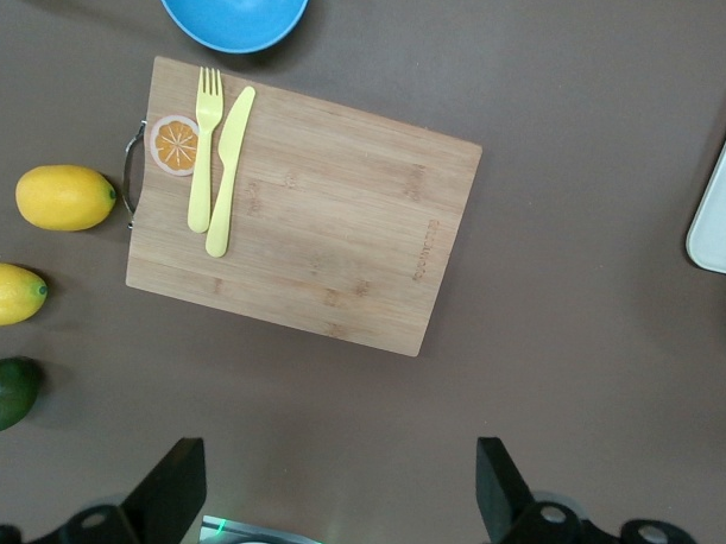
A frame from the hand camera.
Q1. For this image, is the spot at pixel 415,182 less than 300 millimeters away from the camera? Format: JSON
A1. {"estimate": false}

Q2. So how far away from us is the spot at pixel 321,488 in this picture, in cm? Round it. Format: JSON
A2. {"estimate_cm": 57}

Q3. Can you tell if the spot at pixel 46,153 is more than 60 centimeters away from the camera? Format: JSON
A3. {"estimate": false}

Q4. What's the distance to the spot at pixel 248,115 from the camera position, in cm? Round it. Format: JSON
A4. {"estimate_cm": 45}

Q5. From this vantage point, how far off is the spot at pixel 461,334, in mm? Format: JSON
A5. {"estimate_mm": 519}

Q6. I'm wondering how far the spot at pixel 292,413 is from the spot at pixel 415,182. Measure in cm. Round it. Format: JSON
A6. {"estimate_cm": 30}

